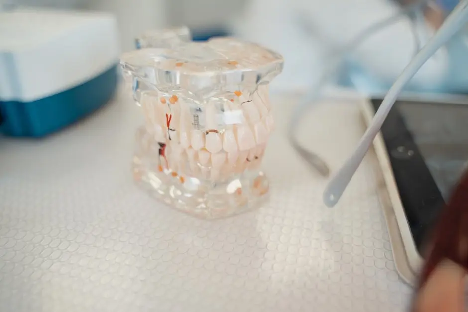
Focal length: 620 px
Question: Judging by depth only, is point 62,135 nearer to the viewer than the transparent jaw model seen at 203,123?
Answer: Nope.

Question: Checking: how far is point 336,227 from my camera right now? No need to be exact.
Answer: About 25cm.

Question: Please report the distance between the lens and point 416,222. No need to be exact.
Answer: About 24cm.

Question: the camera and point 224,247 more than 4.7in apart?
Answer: Yep.

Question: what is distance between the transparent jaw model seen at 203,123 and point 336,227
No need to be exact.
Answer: About 7cm.

